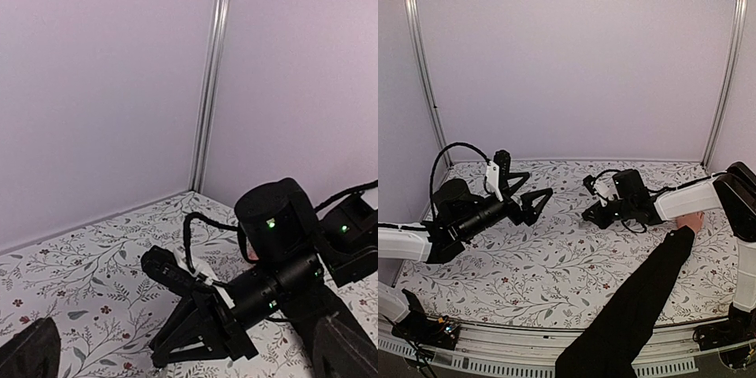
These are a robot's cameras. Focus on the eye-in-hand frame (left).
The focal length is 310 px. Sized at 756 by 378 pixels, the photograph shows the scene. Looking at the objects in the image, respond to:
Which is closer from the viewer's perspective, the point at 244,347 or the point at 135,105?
the point at 244,347

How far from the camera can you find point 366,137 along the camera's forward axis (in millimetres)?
630

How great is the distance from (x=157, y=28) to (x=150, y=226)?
0.466 meters

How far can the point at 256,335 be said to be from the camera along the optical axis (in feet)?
1.398

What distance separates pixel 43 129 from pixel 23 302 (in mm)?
316

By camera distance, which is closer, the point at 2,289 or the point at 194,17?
the point at 2,289

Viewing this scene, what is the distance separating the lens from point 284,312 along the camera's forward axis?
0.473 meters

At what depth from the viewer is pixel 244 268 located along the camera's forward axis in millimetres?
592

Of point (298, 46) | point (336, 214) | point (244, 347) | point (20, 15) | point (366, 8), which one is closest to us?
point (244, 347)

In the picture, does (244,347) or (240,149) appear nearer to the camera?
(244,347)

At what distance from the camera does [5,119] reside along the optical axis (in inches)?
18.30

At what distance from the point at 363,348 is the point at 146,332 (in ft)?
1.282

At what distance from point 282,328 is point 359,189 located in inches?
10.18

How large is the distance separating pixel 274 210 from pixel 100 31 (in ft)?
1.661

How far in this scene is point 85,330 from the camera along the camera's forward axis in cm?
38.9

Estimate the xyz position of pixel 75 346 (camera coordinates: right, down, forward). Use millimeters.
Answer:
(-154, 214, 360)

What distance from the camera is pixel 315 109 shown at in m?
0.696

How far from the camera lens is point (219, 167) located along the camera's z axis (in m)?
0.917

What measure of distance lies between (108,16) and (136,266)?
50.1 cm

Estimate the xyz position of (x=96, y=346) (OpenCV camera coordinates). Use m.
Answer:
(-0.124, 0.215, 0.366)

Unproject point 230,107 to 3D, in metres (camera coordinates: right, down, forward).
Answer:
(0.117, -0.232, 0.849)

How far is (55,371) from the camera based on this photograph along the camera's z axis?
88mm

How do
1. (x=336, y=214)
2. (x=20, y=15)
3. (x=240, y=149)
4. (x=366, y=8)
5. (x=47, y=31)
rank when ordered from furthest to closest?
(x=240, y=149) > (x=366, y=8) > (x=47, y=31) > (x=20, y=15) > (x=336, y=214)
